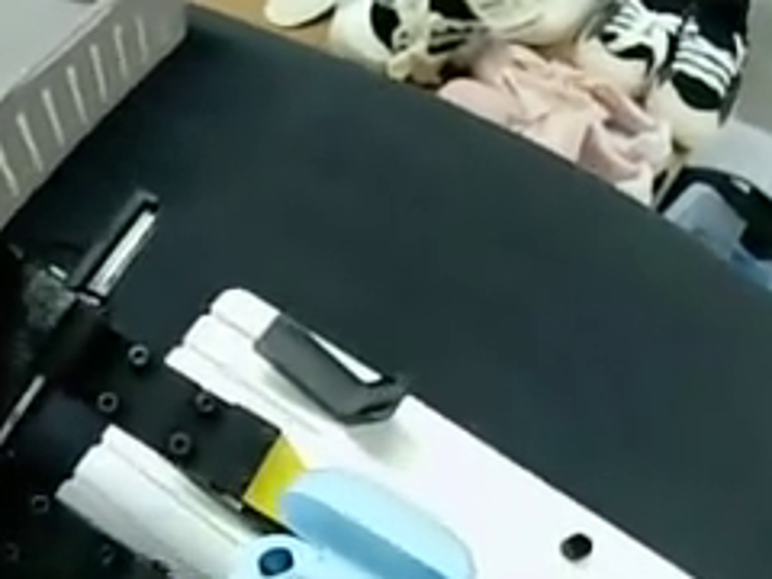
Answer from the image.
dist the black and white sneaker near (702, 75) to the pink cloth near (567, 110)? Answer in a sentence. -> The distance from the black and white sneaker near (702, 75) to the pink cloth near (567, 110) is 24.3 cm.
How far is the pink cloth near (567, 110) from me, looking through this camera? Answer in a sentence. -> The estimated depth of the pink cloth near (567, 110) from the camera is 60.6 cm.
